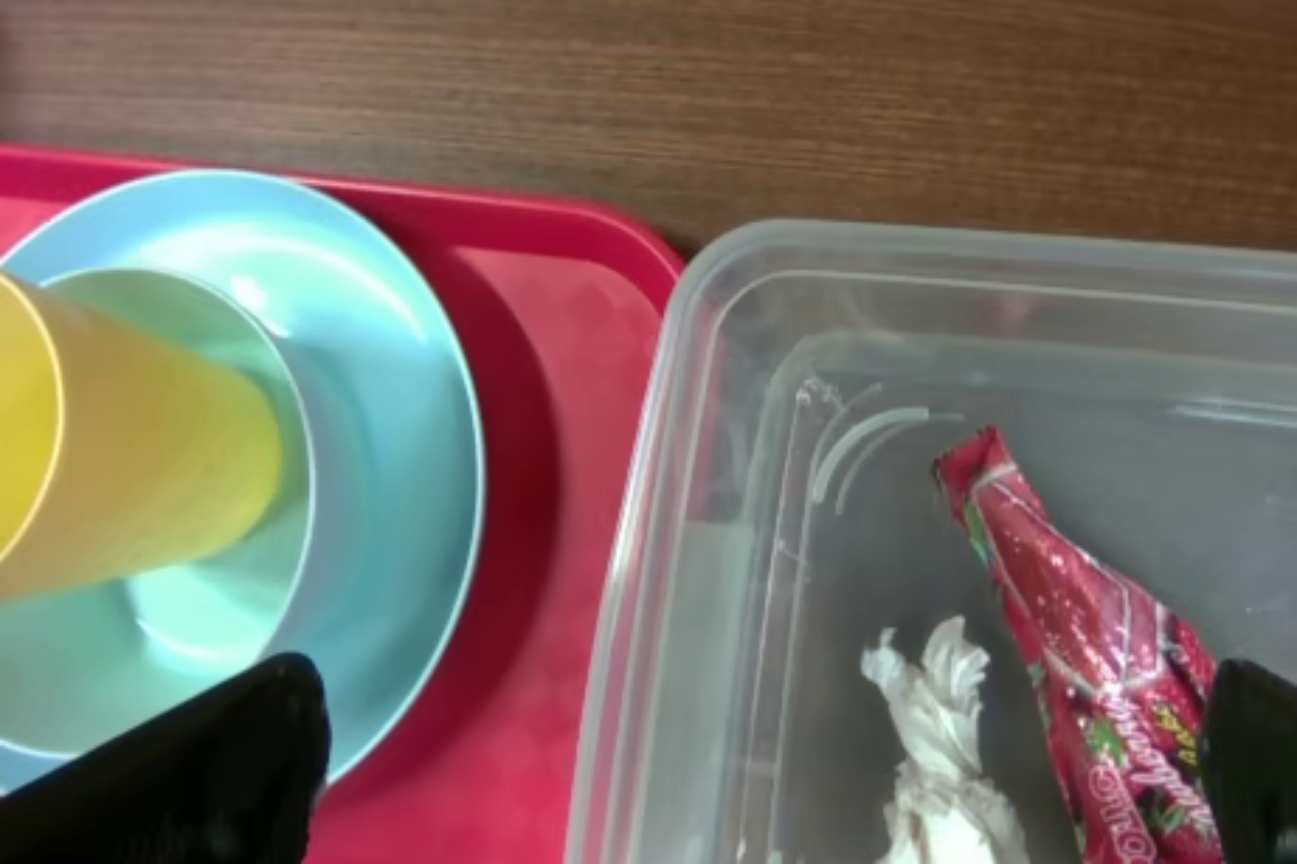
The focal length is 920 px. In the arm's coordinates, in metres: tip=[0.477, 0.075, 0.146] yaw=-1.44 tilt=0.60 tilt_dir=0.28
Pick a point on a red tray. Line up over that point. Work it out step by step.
Red tray: pixel (550, 271)
Going straight down, the gripper lands at: (821, 589)
Gap right in the image ≈ -0.078 m
Gap up in the image ≈ 0.089 m
Image right, in the arm's axes = (cos(yaw), sin(yaw)) = (cos(-1.44), sin(-1.44)) = (0.130, -0.991)
Image up, in the arm's axes = (-sin(yaw), cos(yaw)) = (0.991, 0.130)
Move = gap right * image right + gap up * image up = -0.078 * (0.130, -0.991) + 0.089 * (0.991, 0.130) = (0.078, 0.089) m
Goal = tip + move = (0.477, 0.075) + (0.078, 0.089) = (0.555, 0.164) m
Distance to move = sqrt(0.078^2 + 0.089^2) = 0.118 m
Lined up to begin with (within 0.02 m)? 0.118 >= 0.02, so no
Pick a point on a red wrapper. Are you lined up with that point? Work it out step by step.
Red wrapper: pixel (1118, 659)
Going straight down, the gripper lands at: (821, 589)
Gap right in the image ≈ 0.069 m
Gap up in the image ≈ -0.013 m
Image right, in the arm's axes = (cos(yaw), sin(yaw)) = (cos(-1.44), sin(-1.44)) = (0.130, -0.991)
Image up, in the arm's axes = (-sin(yaw), cos(yaw)) = (0.991, 0.130)
Move = gap right * image right + gap up * image up = 0.069 * (0.130, -0.991) + (-0.013) * (0.991, 0.130) = (-0.004, -0.070) m
Goal = tip + move = (0.477, 0.075) + (-0.004, -0.070) = (0.473, 0.005) m
Distance to move = sqrt((-0.004)^2 + (-0.070)^2) = 0.070 m
Lined up (within 0.02 m)? 0.070 >= 0.02, so no
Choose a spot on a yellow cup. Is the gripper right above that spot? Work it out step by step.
Yellow cup: pixel (74, 448)
Going straight down, the gripper lands at: (821, 589)
Gap right in the image ≈ -0.144 m
Gap up in the image ≈ 0.031 m
Image right, in the arm's axes = (cos(yaw), sin(yaw)) = (cos(-1.44), sin(-1.44)) = (0.130, -0.991)
Image up, in the arm's axes = (-sin(yaw), cos(yaw)) = (0.991, 0.130)
Move = gap right * image right + gap up * image up = -0.144 * (0.130, -0.991) + 0.031 * (0.991, 0.130) = (0.012, 0.147) m
Goal = tip + move = (0.477, 0.075) + (0.012, 0.147) = (0.489, 0.222) m
Distance to move = sqrt(0.012^2 + 0.147^2) = 0.147 m
Lined up (within 0.02 m)? 0.147 >= 0.02, so no
